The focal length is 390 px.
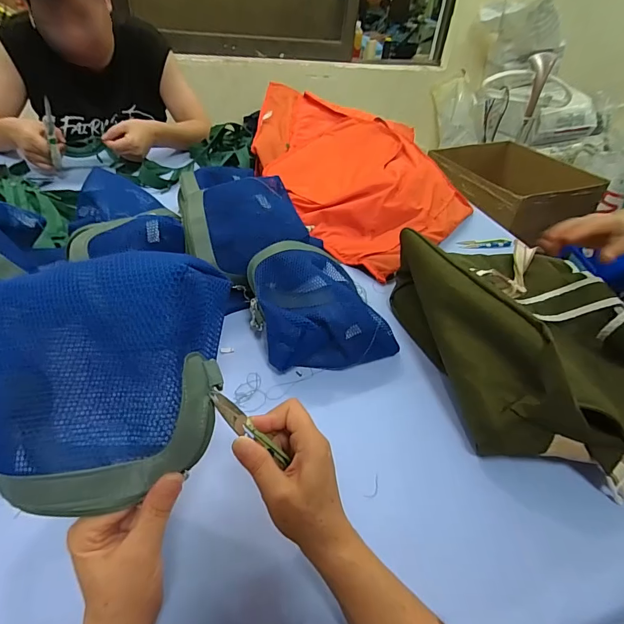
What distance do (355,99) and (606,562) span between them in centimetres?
218.8

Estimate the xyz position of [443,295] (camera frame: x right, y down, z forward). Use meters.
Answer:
(0.166, -0.021, 0.491)

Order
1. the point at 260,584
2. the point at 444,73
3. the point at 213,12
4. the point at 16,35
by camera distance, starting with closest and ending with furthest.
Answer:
1. the point at 260,584
2. the point at 16,35
3. the point at 213,12
4. the point at 444,73

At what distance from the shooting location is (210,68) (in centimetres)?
190.7

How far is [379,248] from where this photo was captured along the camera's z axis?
0.761 m

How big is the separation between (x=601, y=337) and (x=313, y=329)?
40.4 cm

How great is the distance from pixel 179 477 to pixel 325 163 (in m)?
0.774

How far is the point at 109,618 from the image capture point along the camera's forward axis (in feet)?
0.795

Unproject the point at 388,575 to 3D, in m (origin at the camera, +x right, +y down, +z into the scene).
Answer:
(0.057, 0.196, 0.289)

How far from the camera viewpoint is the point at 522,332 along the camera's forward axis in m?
0.411

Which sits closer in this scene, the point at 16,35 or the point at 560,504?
the point at 560,504

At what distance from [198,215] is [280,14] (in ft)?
5.857

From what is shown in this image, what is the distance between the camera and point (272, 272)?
0.528 metres

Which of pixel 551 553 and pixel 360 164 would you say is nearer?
pixel 551 553

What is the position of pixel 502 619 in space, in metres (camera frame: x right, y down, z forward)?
(0.200, 0.323, 0.409)

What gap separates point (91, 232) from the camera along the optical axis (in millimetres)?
504

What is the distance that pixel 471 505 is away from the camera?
447mm

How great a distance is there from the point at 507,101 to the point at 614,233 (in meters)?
1.735

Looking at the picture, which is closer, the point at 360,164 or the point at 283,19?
the point at 360,164

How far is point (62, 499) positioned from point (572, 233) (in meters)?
0.676

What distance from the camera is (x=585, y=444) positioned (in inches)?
16.06

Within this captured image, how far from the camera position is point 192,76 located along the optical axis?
1912 mm

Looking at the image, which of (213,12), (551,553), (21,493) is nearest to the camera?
(21,493)
